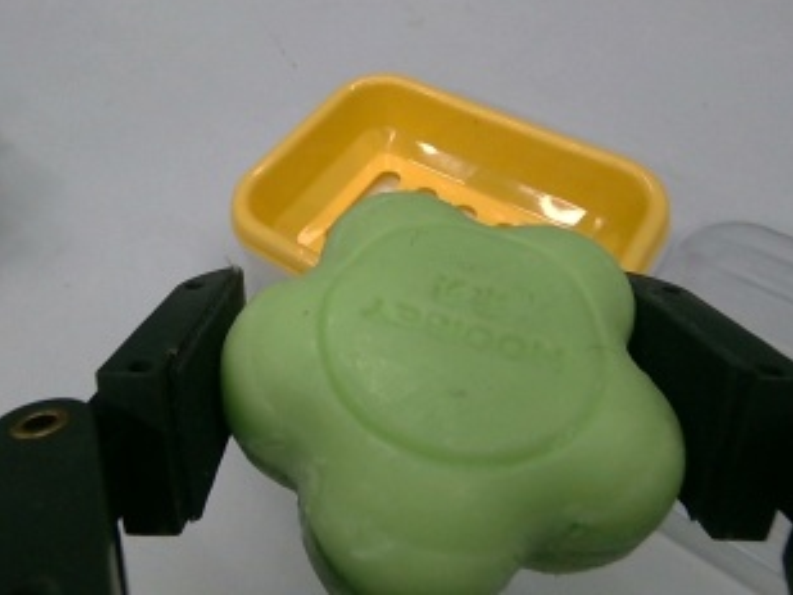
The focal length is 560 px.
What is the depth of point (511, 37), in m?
0.281
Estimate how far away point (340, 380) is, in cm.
6.2
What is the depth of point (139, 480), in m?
0.068
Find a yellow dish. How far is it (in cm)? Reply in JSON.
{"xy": [450, 121], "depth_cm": 21.0}
